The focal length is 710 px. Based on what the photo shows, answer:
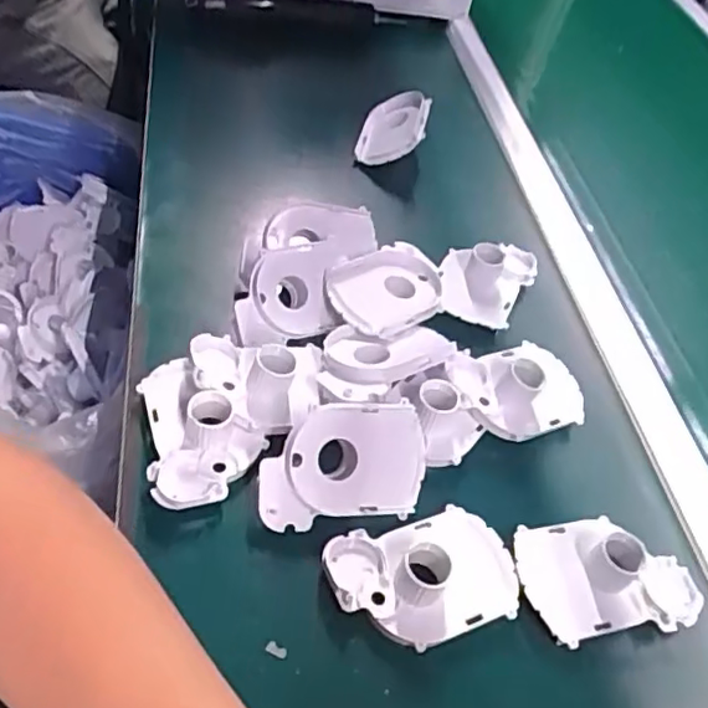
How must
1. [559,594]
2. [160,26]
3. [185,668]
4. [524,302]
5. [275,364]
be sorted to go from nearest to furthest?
[185,668], [559,594], [275,364], [524,302], [160,26]

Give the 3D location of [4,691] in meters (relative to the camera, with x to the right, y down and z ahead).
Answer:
(-0.140, 0.135, 0.284)

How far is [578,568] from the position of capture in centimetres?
41.0

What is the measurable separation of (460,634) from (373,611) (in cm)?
4.7

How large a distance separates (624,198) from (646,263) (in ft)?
0.492

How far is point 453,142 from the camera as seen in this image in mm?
662

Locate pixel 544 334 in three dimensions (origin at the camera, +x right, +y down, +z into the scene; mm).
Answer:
(140, -14, 523)

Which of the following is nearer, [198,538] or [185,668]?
[185,668]

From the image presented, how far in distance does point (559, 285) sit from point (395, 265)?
0.527 feet

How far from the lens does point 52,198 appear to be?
835mm

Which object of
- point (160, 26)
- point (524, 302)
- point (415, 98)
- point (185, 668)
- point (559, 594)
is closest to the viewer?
point (185, 668)

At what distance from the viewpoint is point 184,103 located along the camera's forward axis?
0.871 m

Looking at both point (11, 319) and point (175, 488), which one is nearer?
point (175, 488)

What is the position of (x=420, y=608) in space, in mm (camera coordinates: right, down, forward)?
(35, 135, 379)

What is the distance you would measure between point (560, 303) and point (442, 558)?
0.879 feet

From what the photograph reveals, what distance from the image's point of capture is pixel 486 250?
1.806 feet

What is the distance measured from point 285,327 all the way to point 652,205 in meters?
0.927

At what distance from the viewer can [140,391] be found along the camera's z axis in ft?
1.436

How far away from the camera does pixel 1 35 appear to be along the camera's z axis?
103.1 cm

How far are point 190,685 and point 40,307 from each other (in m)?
0.584

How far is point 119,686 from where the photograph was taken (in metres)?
0.265

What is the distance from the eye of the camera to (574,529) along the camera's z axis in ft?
1.401

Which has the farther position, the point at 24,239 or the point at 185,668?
the point at 24,239
